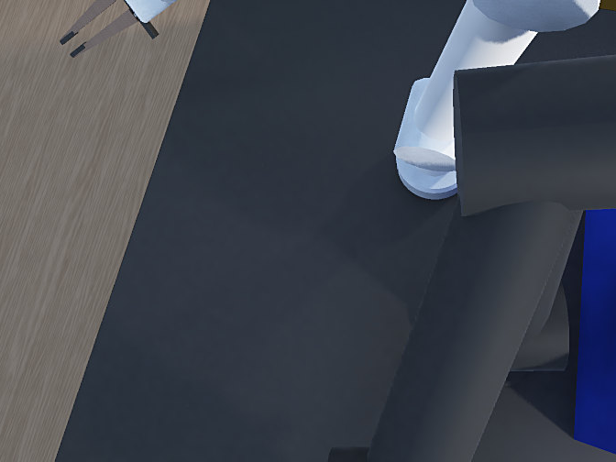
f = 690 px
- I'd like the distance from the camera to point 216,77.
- Approximately 36.3 inches.
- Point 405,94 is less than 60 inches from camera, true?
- Yep
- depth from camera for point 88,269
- 66.1 inches.
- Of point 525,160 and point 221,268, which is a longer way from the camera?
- Point 221,268, I'd say.
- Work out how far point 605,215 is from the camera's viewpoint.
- 27.6 inches, roughly.
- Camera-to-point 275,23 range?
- Roughly 36.4 inches.
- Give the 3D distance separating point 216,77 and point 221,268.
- Around 10.2 inches.
